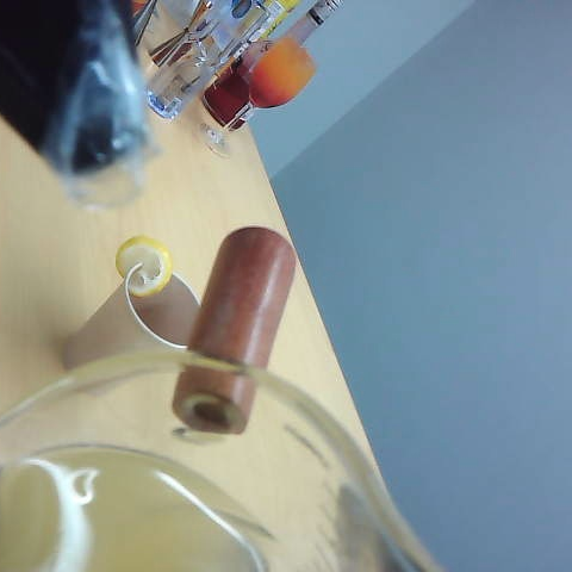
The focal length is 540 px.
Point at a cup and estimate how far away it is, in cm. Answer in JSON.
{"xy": [130, 322], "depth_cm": 36.1}
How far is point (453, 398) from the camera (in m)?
1.741
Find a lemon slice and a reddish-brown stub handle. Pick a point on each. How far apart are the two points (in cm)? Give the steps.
Lemon slice: at (141, 250), depth ≈ 39.4 cm
Reddish-brown stub handle: at (255, 265), depth ≈ 11.2 cm
Difference in the image plane ≈ 7.6 cm
Depth difference = 39.4 - 11.2 = 28.2 cm
Distance = √(difference in the image plane² + depth difference²) = √(7.6² + 28.2²) = 29.2 cm
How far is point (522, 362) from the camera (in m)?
1.625
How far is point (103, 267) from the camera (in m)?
0.513
